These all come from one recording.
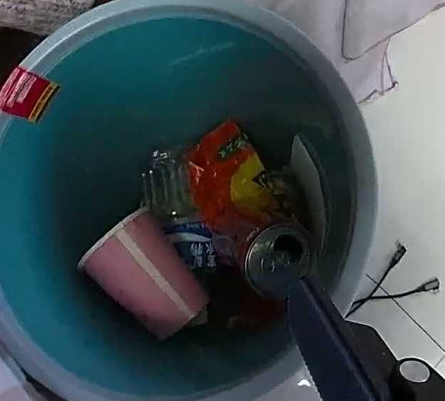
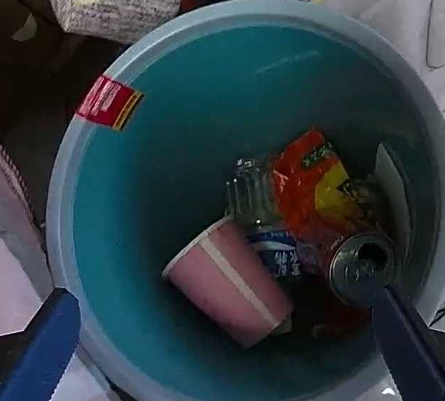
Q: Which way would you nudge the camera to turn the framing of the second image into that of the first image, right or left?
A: Right.
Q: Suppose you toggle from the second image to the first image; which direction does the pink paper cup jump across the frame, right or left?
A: Left.
